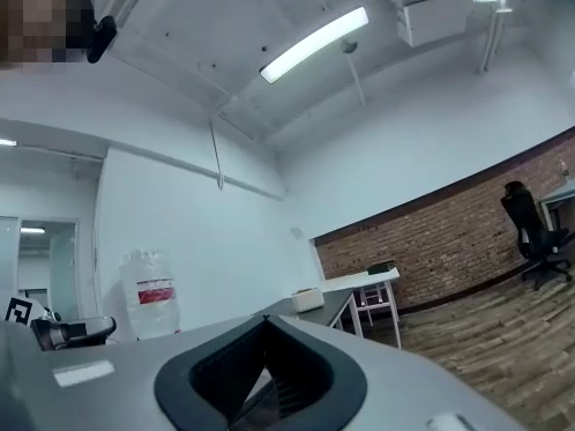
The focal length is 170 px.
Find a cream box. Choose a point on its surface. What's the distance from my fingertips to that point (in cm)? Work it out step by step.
Where the fingertips would meet: pixel (259, 316), depth ≈ 10.7 cm
Cream box: pixel (306, 299), depth ≈ 107.7 cm
Ahead = object depth - fingertip depth = 107.7 - 10.7 = 97.0 cm
Right of the fingertips ≈ 24.1 cm
Down from the fingertips ≈ 37.1 cm
Straight-line distance = sqrt(ahead^2 + right^2 + down^2) = sqrt(97.0^2 + 24.1^2 + 37.1^2) = 106.6 cm
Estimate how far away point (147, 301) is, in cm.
63.4
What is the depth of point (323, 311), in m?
0.990
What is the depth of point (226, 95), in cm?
164.7
